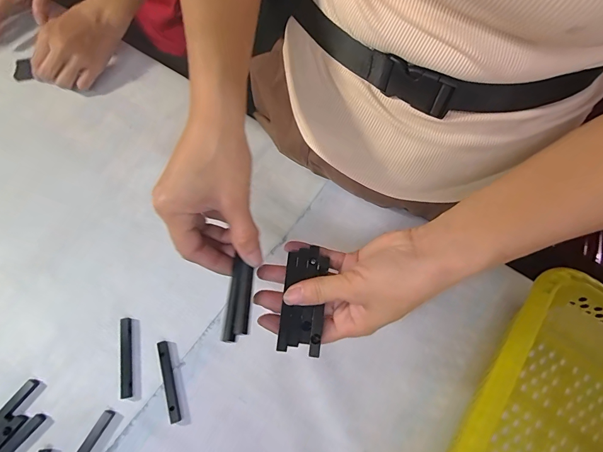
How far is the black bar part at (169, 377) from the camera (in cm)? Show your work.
Edges: (162, 341), (176, 423)
Actual span ~ 8.1 cm
Span in pixels = sqrt((176 - 162)**2 + (423 - 341)**2) = 83 px
Focal length ~ 350 px
Distance = focal length * actual span / span in pixels = 350 * 8.1 / 83 = 34.2 cm
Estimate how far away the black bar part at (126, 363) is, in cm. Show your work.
Edges: (126, 317), (126, 398)
Actual span ~ 8.0 cm
Span in pixels = 398 - 317 = 81 px
Distance = focal length * actual span / span in pixels = 350 * 8.0 / 81 = 34.6 cm
